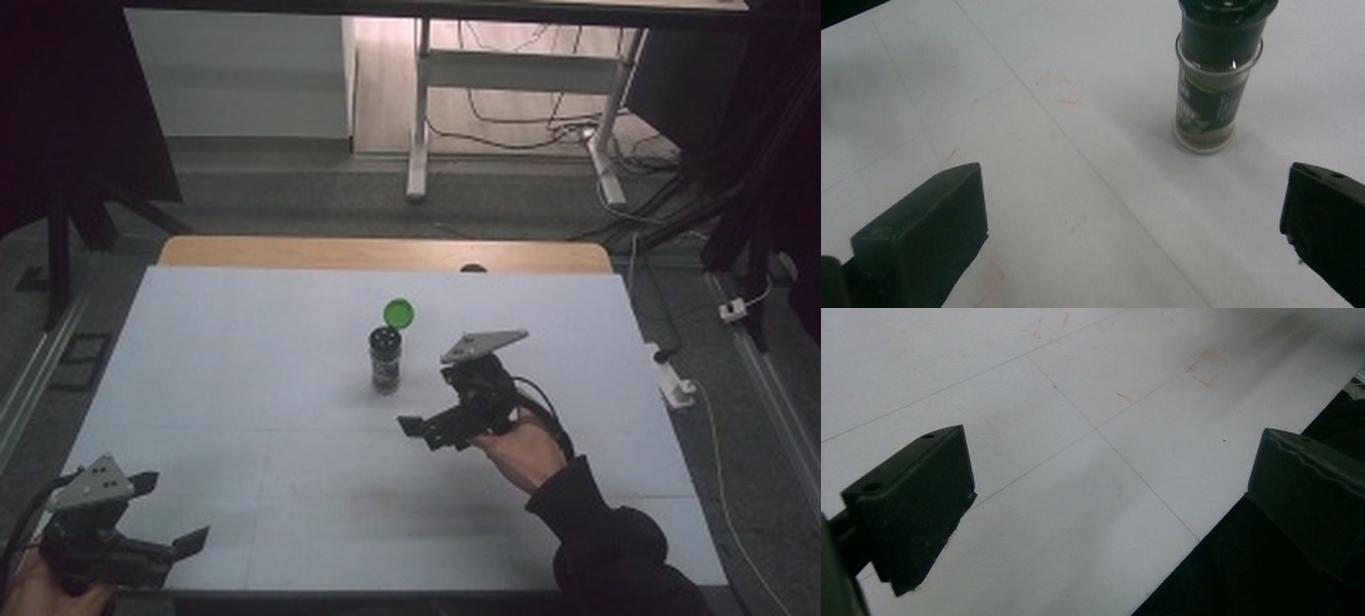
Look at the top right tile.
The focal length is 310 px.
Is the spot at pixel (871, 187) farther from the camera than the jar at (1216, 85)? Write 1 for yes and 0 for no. 1
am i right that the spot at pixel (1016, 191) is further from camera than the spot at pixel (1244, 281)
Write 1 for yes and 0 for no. 1
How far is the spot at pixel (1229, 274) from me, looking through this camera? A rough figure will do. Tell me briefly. Roughly 0.16m from the viewpoint.
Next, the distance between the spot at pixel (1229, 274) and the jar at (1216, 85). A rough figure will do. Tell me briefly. They're about 0.10m apart.
